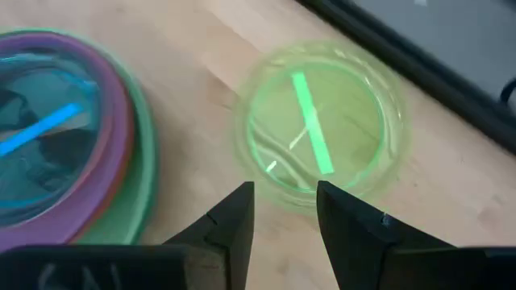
the small lime plate near column 318, row 121 offset from the fingertips along pointing direction:
13.7cm.
the small lime plate near column 318, row 121 left-right offset relative to the gripper:
4.4cm to the right.
